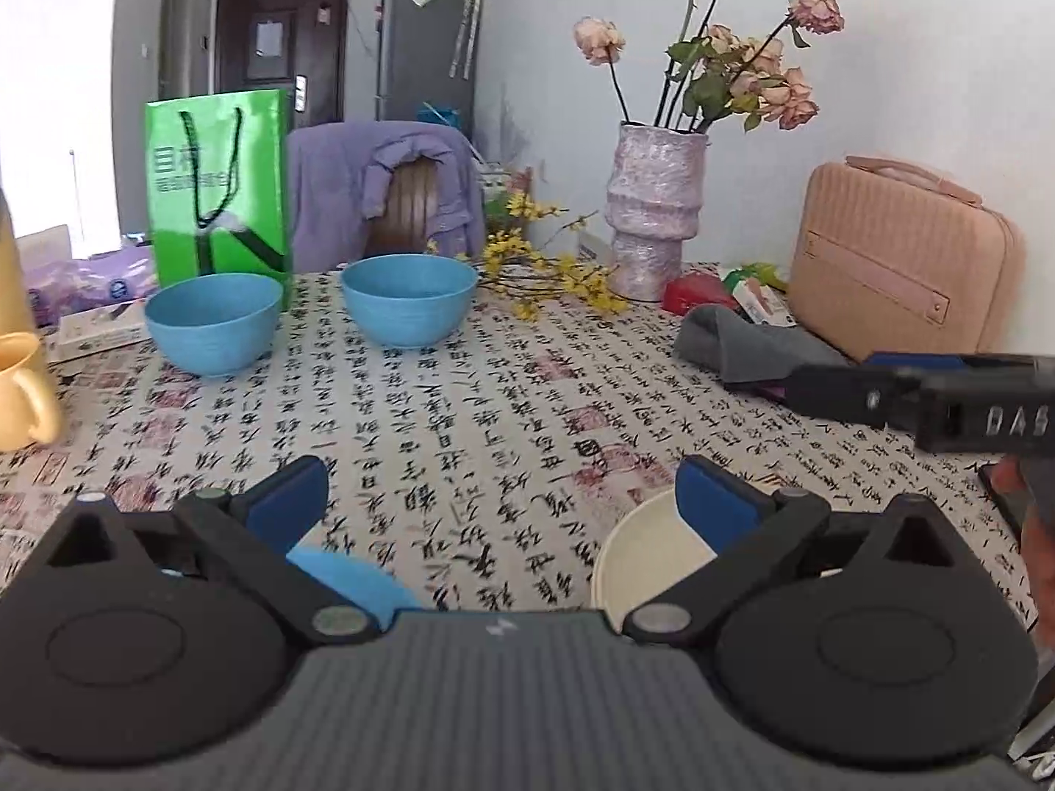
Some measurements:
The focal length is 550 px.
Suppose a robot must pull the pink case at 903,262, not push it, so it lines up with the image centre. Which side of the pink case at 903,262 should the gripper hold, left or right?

left

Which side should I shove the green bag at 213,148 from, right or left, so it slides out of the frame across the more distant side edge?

left

